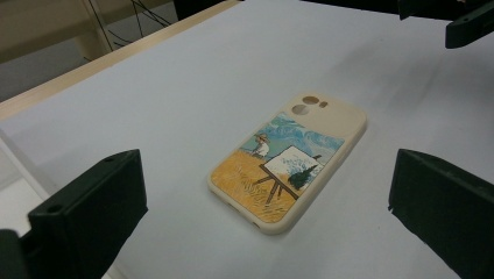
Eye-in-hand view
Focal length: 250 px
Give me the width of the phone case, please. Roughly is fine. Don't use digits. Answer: eight centimetres
